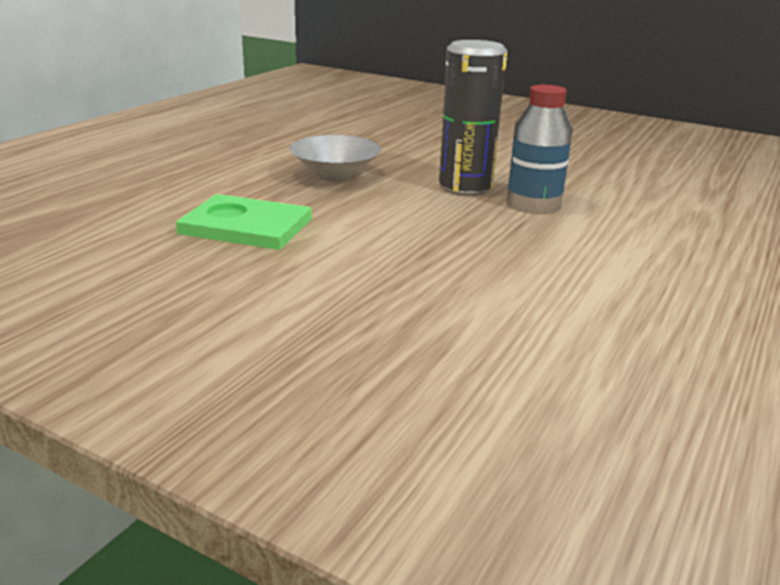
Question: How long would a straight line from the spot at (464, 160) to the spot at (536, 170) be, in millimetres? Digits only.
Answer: 70

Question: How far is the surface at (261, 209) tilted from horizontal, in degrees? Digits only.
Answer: 0

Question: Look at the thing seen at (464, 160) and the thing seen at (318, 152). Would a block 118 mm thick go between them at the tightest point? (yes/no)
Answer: No

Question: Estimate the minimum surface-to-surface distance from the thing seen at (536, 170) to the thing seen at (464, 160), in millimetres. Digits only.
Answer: 20

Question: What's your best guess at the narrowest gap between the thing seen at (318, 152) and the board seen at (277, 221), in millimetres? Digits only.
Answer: 70

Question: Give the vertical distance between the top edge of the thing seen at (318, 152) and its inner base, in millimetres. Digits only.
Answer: 25

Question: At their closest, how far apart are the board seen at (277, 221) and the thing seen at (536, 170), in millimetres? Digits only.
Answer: 182

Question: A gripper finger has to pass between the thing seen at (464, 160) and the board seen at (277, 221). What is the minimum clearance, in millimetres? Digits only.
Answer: 141

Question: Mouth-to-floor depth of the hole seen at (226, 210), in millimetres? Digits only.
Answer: 5

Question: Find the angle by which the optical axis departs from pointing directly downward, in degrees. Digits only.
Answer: 62

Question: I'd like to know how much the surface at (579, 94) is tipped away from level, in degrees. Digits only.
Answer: 90

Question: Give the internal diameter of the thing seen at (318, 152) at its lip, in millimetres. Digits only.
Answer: 87

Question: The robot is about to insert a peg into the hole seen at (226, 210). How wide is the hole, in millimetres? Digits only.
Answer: 34

